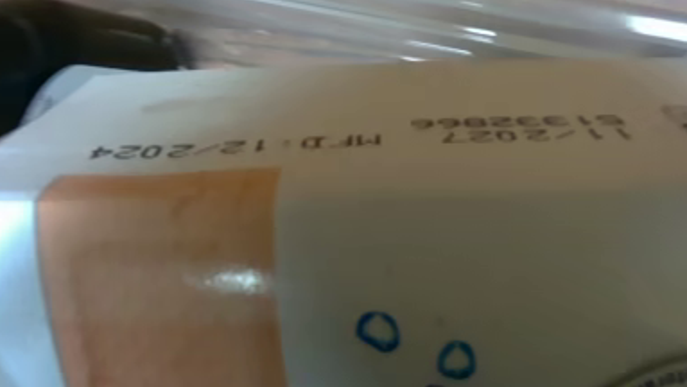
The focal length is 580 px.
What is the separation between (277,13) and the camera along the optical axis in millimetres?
218

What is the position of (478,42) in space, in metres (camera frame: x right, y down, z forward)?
(0.046, -0.051, 0.197)

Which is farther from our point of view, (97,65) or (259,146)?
(97,65)

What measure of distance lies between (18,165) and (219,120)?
1.9cm

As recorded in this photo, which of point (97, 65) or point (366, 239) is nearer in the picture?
point (366, 239)

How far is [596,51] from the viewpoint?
18.5 cm

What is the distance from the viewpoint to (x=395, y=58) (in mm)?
206

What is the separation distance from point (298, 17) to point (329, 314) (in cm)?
18.2

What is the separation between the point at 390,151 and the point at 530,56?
157 mm

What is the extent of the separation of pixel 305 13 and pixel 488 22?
0.213 ft

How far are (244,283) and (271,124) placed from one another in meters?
0.019

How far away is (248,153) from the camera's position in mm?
55

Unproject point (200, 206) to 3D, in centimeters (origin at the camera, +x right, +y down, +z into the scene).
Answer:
(-1.2, 0.1, 4.9)

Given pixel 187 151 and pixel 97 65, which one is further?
pixel 97 65

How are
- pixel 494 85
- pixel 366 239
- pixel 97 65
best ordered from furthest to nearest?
pixel 97 65
pixel 494 85
pixel 366 239

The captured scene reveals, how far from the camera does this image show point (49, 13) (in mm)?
175

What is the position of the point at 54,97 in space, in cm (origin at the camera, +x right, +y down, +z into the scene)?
(-7.9, -2.6, 17.0)

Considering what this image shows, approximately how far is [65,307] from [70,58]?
0.141 meters

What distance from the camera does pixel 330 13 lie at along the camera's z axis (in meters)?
0.211

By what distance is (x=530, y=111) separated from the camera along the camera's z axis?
6.0cm

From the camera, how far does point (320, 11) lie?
21.3 cm

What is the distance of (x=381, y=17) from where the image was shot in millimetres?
206

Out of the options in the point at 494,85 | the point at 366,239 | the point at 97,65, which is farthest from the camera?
the point at 97,65
